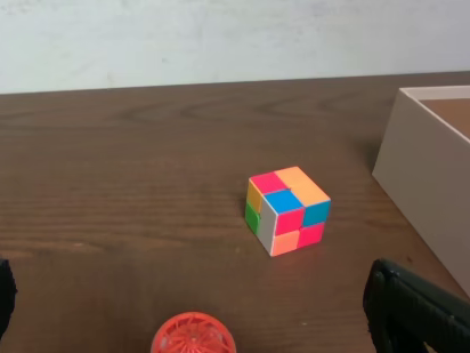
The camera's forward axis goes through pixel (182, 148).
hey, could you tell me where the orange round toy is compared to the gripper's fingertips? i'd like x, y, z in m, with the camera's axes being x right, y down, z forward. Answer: (0.006, 0.082, 0.134)
